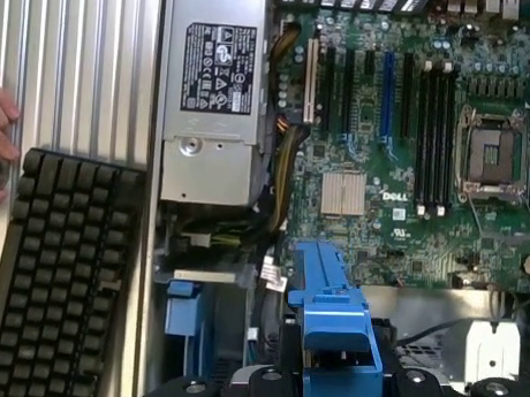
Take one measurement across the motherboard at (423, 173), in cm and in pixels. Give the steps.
Real span ≈ 29.3 cm
Endpoints: (421, 286), (428, 10)
Span in pixels = √((428 − 421)² + (286 − 10)²) = 276 px
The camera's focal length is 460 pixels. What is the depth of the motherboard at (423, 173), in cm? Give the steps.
Distance = focal length × real span / span in pixels = 460 × 29.3 / 276 = 48.8 cm
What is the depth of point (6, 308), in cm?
44.9
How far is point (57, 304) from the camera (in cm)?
45.0
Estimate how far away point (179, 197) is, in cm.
32.1
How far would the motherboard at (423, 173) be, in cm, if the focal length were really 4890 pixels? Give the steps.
Distance = focal length × real span / span in pixels = 4890 × 29.3 / 276 = 519.1 cm
